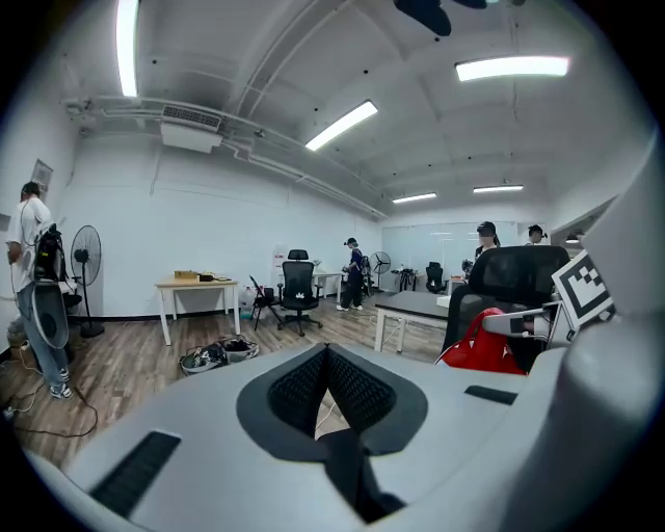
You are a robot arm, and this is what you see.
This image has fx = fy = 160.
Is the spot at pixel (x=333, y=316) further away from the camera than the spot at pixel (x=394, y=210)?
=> no
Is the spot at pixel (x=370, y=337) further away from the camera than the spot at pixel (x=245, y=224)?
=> no
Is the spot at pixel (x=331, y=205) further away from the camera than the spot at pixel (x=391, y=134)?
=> yes
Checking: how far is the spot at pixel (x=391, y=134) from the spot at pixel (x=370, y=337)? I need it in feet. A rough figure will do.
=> approx 13 ft
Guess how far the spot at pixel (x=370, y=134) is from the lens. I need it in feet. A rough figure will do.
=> Maybe 9 ft.
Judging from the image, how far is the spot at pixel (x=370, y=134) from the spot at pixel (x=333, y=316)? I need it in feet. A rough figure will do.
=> Estimated: 13 ft.
